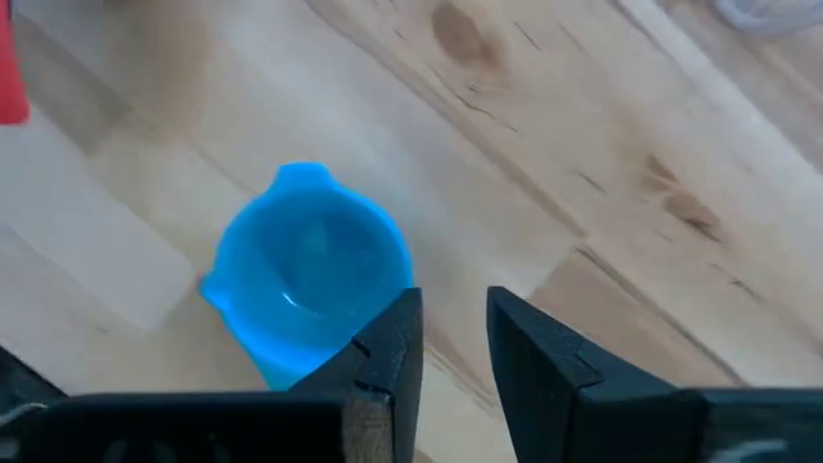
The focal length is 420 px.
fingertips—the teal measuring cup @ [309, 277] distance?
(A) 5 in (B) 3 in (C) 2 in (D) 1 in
B
